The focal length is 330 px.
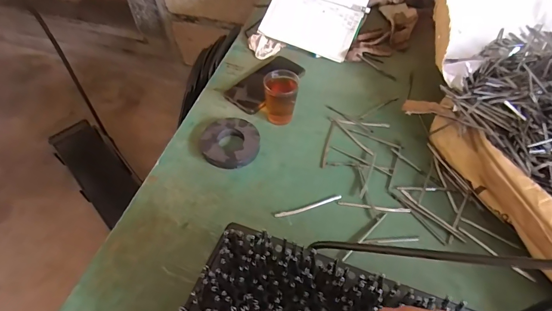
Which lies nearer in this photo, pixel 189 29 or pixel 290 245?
pixel 290 245

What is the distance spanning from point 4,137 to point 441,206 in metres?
1.654

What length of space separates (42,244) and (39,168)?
0.908ft

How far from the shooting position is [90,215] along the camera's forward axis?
1.193 metres

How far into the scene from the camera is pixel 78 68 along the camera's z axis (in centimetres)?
153.5

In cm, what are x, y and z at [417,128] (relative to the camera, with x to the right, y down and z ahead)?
(25.1, -4.8, 58.9)

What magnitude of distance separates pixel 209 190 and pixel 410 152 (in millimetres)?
336

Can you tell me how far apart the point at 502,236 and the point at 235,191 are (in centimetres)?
38.3

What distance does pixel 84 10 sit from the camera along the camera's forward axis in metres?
1.497

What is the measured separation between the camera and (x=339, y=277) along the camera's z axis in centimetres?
31.0

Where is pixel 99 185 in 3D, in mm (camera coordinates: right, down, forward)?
(-669, 112, 1264)

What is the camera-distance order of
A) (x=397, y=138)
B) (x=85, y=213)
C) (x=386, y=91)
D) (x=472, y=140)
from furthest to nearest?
(x=85, y=213) > (x=386, y=91) > (x=397, y=138) > (x=472, y=140)

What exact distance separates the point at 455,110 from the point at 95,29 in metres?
1.482

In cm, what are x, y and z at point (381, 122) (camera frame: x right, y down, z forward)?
(19.0, -5.9, 60.1)

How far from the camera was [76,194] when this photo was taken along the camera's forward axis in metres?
1.208

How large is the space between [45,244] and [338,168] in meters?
1.100

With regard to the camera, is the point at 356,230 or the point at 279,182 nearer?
the point at 356,230

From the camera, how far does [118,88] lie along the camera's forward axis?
53.89 inches

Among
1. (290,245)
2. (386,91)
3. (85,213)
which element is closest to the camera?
(290,245)

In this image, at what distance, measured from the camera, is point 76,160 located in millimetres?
1256

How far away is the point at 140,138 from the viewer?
150.8cm

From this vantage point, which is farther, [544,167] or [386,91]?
[386,91]

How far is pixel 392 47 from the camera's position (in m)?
0.737
